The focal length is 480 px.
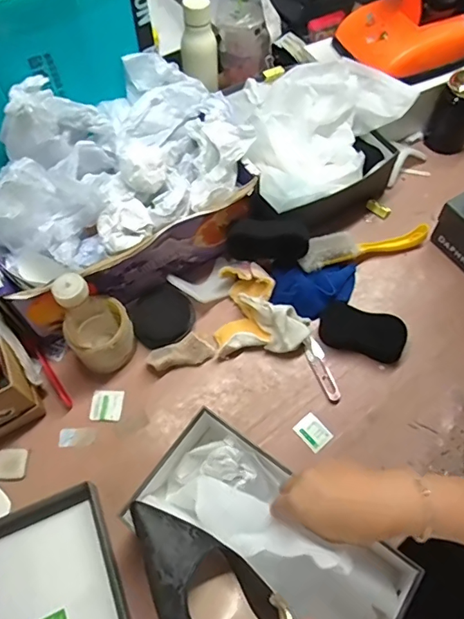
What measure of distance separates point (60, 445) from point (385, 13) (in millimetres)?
873

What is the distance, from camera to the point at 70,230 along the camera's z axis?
2.192 ft

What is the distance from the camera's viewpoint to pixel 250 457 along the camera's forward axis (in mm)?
593

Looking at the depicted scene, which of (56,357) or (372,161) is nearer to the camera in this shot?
(56,357)

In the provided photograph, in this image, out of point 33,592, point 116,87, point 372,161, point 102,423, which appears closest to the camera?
point 33,592

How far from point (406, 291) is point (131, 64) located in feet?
1.852

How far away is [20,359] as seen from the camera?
0.652 meters

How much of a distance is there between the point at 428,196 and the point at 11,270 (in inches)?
28.14

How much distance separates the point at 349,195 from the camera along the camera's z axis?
0.838 metres

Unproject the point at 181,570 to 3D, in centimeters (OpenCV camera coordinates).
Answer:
(-4.1, 20.8, 39.4)

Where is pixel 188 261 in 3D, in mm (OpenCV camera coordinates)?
(-70, -77, 768)

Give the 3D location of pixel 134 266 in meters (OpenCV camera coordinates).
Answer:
(-0.142, -0.062, 0.692)

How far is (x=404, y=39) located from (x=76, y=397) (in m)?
0.814

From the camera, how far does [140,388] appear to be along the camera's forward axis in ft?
2.308

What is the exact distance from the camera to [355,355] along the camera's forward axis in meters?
0.720

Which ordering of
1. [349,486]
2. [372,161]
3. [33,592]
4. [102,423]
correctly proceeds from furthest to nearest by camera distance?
[372,161] > [102,423] > [33,592] > [349,486]

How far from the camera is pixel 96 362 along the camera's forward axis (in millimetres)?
683

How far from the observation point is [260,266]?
75.7 centimetres

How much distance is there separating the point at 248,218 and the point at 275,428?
321 millimetres

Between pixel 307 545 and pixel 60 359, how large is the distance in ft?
1.540

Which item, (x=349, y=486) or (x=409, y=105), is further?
(x=409, y=105)

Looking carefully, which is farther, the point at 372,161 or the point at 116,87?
the point at 372,161

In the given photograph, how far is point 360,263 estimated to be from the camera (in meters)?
0.794
